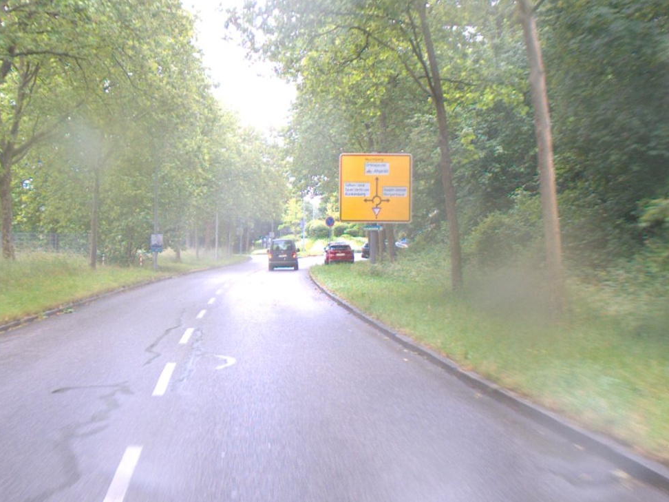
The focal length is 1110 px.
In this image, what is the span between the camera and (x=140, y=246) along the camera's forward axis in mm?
60254

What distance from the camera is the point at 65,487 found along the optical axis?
7120 millimetres

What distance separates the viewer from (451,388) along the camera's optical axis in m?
12.6

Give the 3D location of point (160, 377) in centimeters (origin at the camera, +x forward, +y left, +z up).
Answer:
(1306, 206, -142)

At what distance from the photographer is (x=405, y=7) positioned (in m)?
26.4

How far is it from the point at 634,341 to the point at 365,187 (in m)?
28.6

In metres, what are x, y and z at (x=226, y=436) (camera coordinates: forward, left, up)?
(9.13, 0.90, -1.45)

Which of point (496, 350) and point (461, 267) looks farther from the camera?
point (461, 267)

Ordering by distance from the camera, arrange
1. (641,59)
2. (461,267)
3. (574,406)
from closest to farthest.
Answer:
1. (574,406)
2. (641,59)
3. (461,267)

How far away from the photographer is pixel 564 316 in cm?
1870

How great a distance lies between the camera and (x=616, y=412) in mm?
9383

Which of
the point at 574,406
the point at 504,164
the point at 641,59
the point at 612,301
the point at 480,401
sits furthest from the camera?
the point at 504,164

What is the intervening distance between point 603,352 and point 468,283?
15089mm

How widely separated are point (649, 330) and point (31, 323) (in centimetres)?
1242

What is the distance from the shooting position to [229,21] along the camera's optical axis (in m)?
28.4

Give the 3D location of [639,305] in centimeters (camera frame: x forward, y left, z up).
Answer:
(1649, -443, -75)

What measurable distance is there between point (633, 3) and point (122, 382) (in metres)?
12.9

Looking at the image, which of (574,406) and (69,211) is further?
(69,211)

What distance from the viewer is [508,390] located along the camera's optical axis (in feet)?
38.9

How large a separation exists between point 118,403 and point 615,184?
51.8 ft

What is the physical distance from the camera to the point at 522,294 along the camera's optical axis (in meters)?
23.9

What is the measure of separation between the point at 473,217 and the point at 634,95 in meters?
18.2

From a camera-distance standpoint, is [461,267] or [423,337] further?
[461,267]
